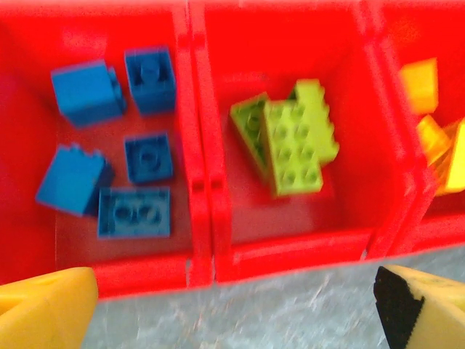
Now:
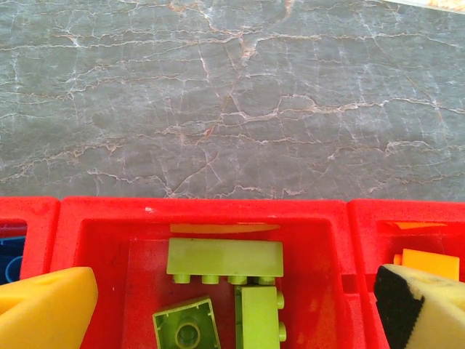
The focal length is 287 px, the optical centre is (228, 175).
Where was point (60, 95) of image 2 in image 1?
out of view
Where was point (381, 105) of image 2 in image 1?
out of view
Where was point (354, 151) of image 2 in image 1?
hidden
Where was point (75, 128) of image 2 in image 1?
hidden
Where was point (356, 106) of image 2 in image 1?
out of view
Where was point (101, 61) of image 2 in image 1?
out of view
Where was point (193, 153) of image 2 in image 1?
hidden
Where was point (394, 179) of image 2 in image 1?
hidden
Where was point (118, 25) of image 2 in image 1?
out of view
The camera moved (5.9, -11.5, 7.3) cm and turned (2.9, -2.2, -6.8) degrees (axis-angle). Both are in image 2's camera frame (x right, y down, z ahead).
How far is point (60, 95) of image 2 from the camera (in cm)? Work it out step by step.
Same point in image 1: out of view, so can't triangulate
Depth by eye ≈ 20.8 cm
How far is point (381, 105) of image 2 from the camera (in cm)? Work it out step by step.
Same point in image 1: out of view, so can't triangulate
Depth by eye ≈ 23.6 cm
